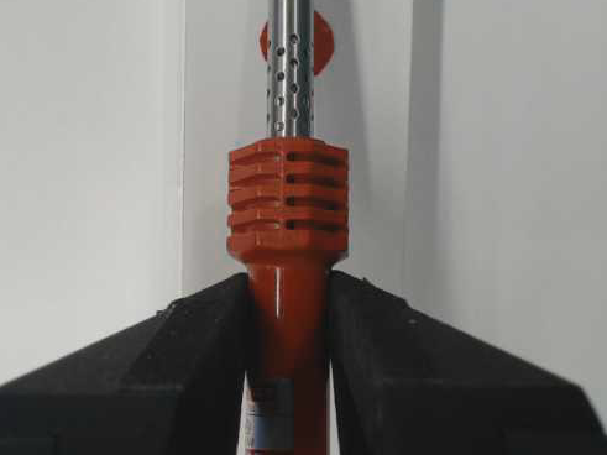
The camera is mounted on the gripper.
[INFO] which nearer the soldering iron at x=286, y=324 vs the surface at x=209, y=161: soldering iron at x=286, y=324
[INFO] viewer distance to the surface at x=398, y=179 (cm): 20.5
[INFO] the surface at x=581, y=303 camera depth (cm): 21.9
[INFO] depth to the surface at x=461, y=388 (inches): 3.2
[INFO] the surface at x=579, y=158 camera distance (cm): 21.8
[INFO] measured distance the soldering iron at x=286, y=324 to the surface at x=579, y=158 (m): 0.109
